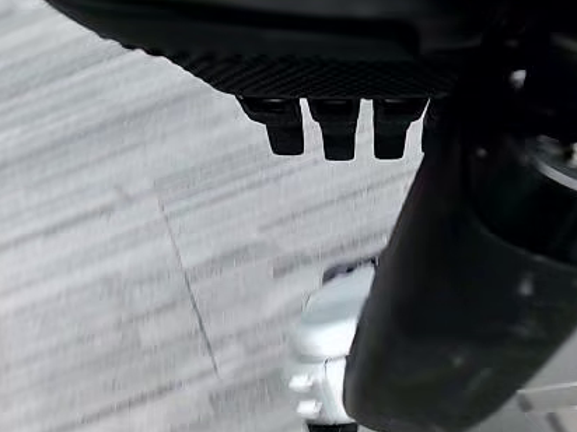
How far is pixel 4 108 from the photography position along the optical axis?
2.534 ft

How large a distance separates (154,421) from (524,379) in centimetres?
66.0

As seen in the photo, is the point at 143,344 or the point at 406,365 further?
the point at 143,344

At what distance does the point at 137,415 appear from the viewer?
2.087 feet

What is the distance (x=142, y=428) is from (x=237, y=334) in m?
0.180

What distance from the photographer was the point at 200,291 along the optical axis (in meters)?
0.650

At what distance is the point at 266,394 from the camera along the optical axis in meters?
0.601

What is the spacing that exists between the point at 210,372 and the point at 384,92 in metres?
0.615

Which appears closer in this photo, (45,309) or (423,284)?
(423,284)

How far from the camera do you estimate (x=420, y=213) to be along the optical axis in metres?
0.067

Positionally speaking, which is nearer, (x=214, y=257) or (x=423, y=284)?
(x=423, y=284)

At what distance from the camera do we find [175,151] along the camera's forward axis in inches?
27.53

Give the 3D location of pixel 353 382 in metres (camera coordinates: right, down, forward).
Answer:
(0.015, 0.039, 0.098)

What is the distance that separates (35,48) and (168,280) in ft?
1.475

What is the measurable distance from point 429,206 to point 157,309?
645 millimetres

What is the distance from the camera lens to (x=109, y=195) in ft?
2.322

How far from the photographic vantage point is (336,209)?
630mm

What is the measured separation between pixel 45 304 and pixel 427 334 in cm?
73.4

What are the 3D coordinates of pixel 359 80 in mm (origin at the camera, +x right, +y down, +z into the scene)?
(12, -23, 71)

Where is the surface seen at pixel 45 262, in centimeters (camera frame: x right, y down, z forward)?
(-35.3, 7.0, 70.9)

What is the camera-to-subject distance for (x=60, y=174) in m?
0.731
